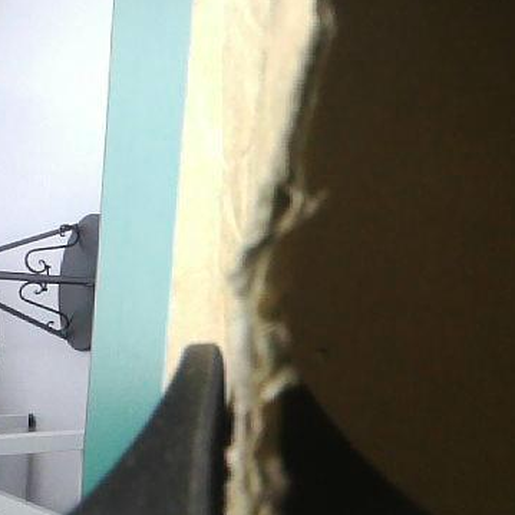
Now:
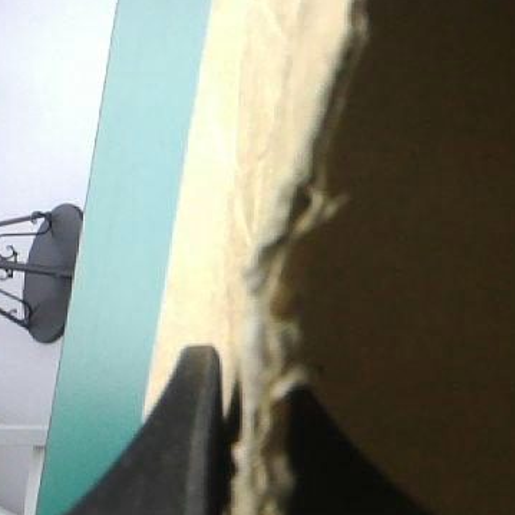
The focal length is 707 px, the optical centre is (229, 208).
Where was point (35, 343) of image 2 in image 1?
[74, 352]
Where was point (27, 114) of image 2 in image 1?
[46, 130]
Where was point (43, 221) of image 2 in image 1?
[71, 233]
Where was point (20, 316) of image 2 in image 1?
[58, 327]
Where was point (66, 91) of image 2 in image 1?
[81, 103]
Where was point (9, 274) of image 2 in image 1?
[43, 288]
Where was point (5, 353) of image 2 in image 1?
[46, 365]
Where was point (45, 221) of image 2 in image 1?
[73, 233]
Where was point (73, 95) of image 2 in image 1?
[88, 107]
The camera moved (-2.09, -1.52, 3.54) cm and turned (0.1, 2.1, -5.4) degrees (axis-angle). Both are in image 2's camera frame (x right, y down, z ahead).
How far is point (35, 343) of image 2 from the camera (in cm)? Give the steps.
Same point in image 1: (74, 352)
Lens distortion: small
With the camera's turn undone = (74, 352) rotated by (-0.1, -2.1, 5.4) degrees = (33, 338)
Disparity in y = 338 - 343 = -5 px, too small to triangulate
Estimated depth ≈ 309.2 cm
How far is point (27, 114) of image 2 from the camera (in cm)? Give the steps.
Same point in image 1: (46, 130)
Lens distortion: small
With the camera's turn undone = (46, 130) rotated by (-0.1, -2.1, 5.4) degrees = (26, 112)
Disparity in y = 112 - 114 = -2 px, too small to triangulate
Estimated depth ≈ 337.6 cm
